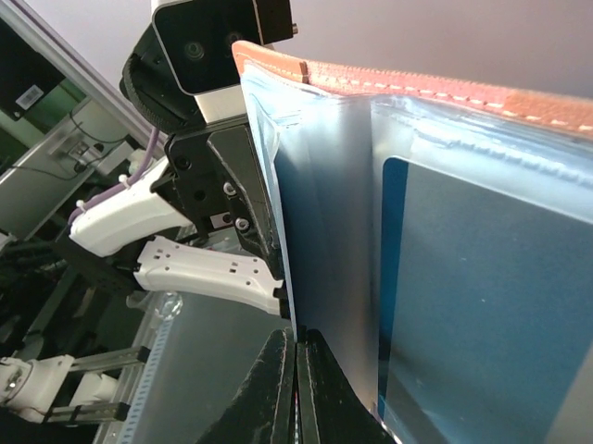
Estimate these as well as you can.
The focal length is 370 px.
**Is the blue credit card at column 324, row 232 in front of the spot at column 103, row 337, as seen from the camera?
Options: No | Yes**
Yes

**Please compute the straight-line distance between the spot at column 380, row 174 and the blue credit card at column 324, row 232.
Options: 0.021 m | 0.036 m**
0.021 m

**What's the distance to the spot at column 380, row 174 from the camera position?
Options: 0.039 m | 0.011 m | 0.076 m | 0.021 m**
0.076 m

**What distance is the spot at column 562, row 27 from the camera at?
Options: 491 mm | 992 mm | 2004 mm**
491 mm

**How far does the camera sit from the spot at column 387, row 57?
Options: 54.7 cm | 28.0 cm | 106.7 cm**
54.7 cm

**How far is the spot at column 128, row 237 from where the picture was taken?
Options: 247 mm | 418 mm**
418 mm

